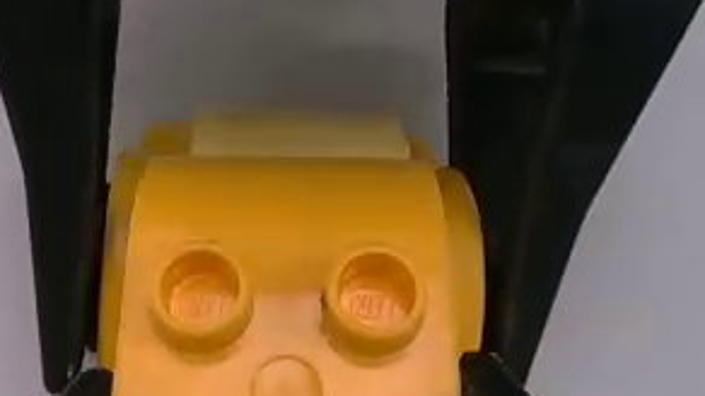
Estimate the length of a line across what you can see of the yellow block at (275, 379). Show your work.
True size: about 3.2 cm
Opposite edges: (113, 378), (459, 381)
Apparent size = sqrt((459 - 113)^2 + (381 - 378)^2) = 346 px
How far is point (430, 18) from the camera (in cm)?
21.6
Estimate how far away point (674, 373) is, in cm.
16.8
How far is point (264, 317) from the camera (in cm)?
8.9
